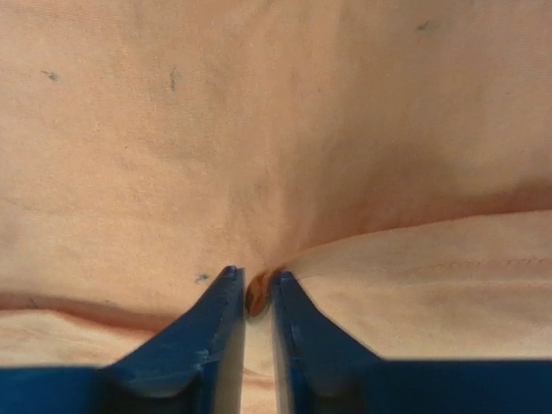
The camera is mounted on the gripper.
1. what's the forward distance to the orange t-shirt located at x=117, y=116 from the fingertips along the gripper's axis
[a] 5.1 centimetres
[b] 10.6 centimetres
a
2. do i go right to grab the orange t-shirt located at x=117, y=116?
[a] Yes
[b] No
b
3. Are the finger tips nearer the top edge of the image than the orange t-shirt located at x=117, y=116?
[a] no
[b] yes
a
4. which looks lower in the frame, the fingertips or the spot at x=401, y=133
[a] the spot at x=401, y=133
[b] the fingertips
b
